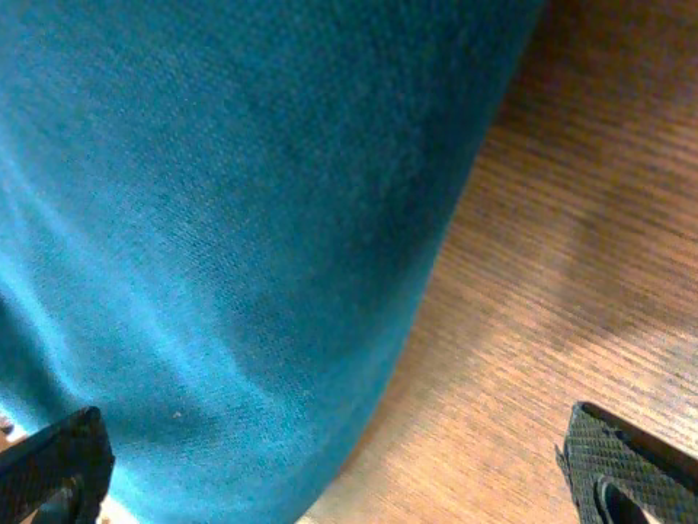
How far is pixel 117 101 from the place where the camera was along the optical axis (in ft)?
0.246

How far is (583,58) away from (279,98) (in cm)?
5.9

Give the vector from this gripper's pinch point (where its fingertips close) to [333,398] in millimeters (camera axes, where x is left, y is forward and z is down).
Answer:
(1, 9, -4)

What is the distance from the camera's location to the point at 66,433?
8.0 cm

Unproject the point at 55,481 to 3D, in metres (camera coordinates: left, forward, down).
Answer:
(0.048, 0.076, 0.036)

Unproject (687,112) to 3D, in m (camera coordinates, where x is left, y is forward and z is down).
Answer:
(-0.058, 0.081, -0.026)

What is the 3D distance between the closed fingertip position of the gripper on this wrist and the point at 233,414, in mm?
31

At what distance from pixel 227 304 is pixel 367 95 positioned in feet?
0.154

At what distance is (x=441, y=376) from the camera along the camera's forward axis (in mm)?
130

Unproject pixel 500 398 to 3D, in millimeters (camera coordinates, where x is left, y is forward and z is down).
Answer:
(-39, 122, 35)

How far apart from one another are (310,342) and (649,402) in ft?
0.246

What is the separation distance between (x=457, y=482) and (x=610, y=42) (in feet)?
0.395

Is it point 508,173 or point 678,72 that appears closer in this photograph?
point 678,72

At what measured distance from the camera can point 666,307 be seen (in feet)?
0.308

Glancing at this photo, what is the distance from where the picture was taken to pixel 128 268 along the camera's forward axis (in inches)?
3.94

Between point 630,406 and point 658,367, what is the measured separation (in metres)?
0.012

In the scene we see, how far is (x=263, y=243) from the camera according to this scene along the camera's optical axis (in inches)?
3.02

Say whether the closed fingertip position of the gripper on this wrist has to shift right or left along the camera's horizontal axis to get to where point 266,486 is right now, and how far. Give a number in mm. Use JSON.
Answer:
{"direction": "left", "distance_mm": 20}

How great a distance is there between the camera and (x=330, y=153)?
0.216ft

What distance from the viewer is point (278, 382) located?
0.319 ft

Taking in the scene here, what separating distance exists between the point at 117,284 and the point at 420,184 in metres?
0.079

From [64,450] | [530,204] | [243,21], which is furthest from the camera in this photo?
[530,204]

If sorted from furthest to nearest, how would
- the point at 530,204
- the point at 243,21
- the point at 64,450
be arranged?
the point at 530,204
the point at 64,450
the point at 243,21

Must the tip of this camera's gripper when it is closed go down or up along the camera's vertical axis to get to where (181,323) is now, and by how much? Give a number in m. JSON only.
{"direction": "up", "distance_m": 0.021}

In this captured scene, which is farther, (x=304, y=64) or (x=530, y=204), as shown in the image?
(x=530, y=204)

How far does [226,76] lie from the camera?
0.063 metres
